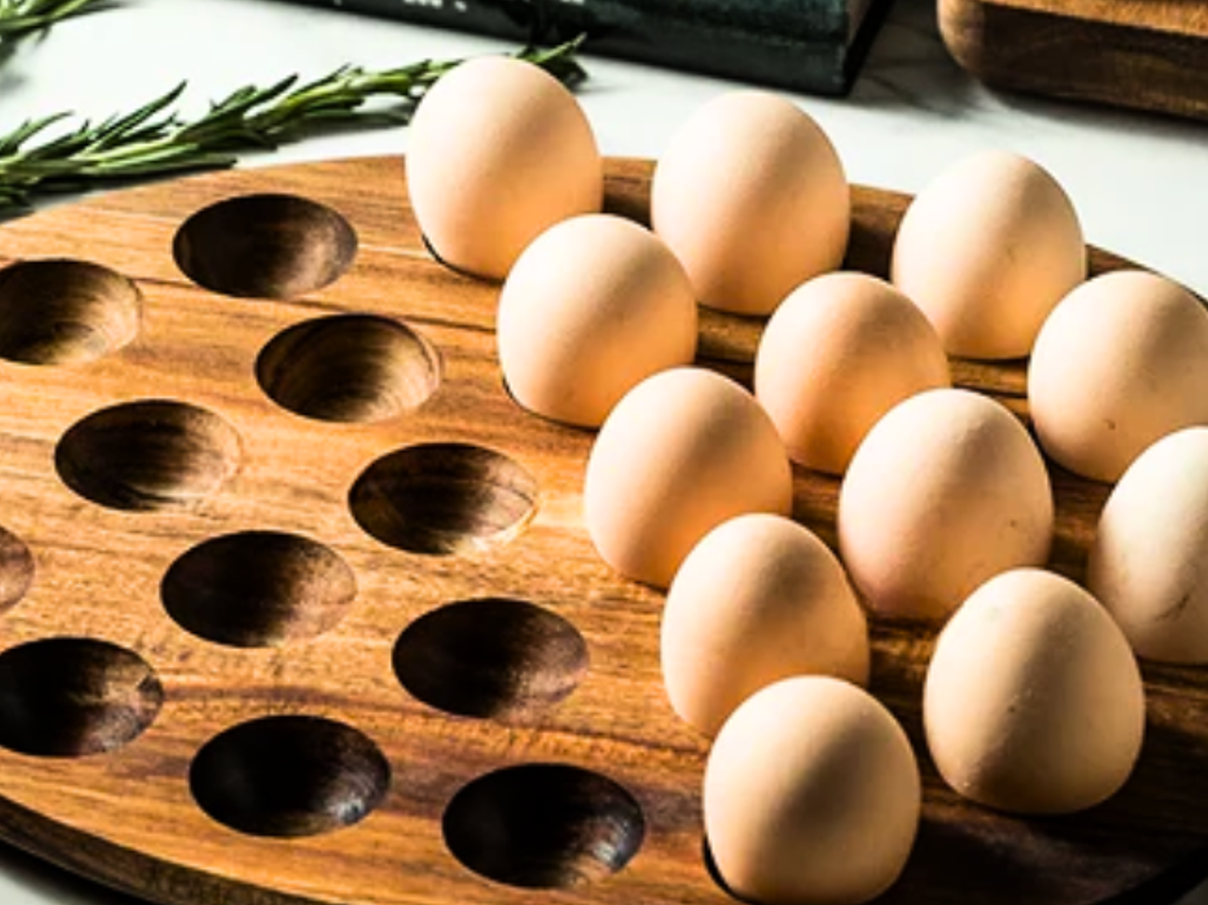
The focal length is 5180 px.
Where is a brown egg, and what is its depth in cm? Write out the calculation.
Position in the image: (1033, 698)
Opposite edges: (1008, 571), (1055, 816)
Size in pixels = sqrt((1055 - 1008)^2 + (816 - 571)^2) = 249 px
Actual size ≈ 4.8 cm
Depth = focal length * actual size / size in pixels = 5180 * 4.8 / 249 = 99.9 cm
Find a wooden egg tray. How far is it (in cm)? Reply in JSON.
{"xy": [384, 606], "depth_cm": 105.3}
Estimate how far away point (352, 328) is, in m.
1.13
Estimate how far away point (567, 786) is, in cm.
102.7
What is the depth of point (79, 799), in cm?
101.2
